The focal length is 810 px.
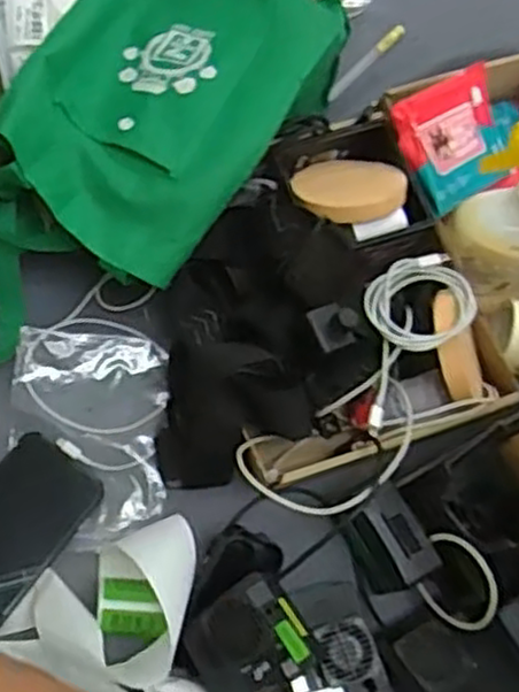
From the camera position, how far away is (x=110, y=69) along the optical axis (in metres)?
0.620

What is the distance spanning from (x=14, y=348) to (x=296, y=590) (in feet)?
0.956

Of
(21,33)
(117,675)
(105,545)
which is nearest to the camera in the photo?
(117,675)

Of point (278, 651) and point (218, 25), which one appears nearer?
point (278, 651)

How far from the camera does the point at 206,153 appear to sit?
1.914ft

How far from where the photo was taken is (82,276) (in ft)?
2.227

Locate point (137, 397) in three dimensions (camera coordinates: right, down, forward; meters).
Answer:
(-0.101, 0.042, 0.656)

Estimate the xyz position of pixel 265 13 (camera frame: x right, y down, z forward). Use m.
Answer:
(0.004, -0.257, 0.621)

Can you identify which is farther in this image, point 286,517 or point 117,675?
point 286,517

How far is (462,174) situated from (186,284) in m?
0.264

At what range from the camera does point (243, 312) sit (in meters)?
0.623

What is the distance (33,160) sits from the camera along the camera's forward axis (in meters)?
0.538

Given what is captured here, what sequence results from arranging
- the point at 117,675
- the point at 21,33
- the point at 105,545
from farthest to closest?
1. the point at 21,33
2. the point at 105,545
3. the point at 117,675

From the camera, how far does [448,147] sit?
699 mm

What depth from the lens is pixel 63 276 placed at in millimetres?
676

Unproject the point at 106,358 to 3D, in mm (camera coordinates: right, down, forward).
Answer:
(-127, 10, 654)

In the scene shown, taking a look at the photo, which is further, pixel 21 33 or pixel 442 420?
pixel 21 33

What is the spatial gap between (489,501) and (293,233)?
0.238 meters

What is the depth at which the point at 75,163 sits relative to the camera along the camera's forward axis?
56.8 cm

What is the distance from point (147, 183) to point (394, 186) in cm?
19.0

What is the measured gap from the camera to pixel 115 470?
2.105 ft

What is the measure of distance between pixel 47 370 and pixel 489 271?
37.1cm

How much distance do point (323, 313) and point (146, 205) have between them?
14.9cm
